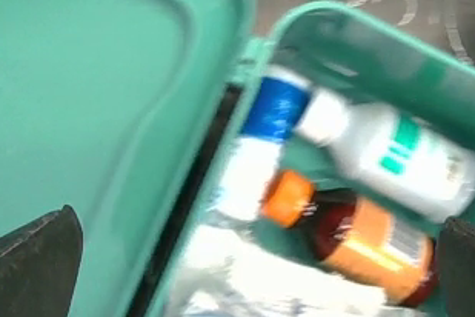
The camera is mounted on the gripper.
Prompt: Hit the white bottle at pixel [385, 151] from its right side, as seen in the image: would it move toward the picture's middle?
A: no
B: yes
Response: B

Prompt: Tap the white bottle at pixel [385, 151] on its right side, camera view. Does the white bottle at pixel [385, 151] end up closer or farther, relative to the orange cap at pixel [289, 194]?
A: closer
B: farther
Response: A

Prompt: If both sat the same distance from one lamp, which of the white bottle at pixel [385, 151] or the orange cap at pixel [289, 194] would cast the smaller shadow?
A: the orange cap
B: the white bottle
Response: A

